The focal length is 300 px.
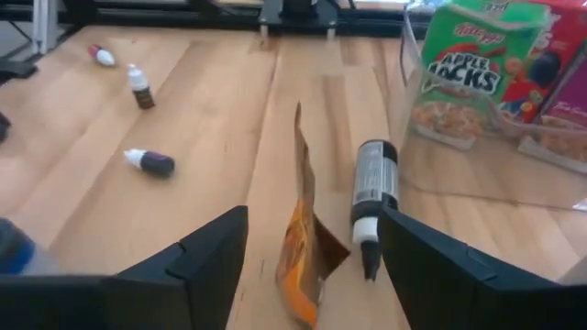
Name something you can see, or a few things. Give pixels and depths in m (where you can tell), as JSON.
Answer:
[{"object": "upright packet", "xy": [307, 247]}, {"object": "dark tube", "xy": [372, 202], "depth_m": 0.206}]

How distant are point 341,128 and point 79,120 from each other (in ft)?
0.924

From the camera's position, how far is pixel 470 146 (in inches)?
10.95

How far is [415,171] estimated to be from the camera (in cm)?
27.0

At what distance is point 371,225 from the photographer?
0.197m

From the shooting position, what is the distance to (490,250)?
0.217 metres

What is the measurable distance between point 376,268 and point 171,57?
390 millimetres

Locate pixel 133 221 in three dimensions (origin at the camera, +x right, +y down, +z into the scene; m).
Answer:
(-0.123, 0.043, 0.231)

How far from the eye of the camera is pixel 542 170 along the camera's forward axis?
0.273 meters

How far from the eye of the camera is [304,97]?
0.355m

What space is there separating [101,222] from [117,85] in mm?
210

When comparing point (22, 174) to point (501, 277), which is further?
point (22, 174)

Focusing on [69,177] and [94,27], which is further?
[94,27]

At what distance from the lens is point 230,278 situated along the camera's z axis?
8.7cm

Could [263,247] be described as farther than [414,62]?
No

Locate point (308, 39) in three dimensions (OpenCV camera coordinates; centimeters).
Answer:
(2.8, -19.9, 46.5)

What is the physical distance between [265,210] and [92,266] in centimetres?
12.7

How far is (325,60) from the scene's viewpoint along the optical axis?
0.418 m
